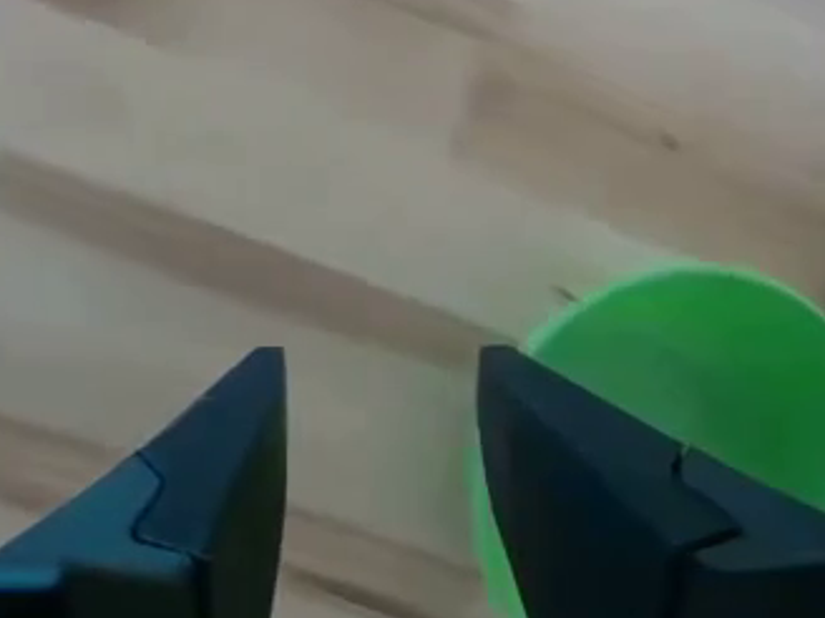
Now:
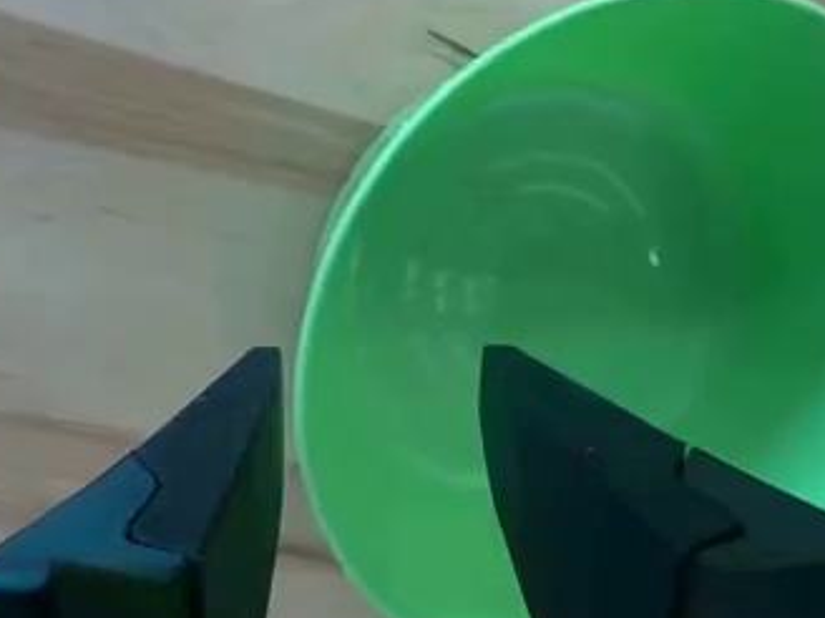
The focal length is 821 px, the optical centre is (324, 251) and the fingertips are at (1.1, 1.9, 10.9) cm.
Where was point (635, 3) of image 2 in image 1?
[679, 276]
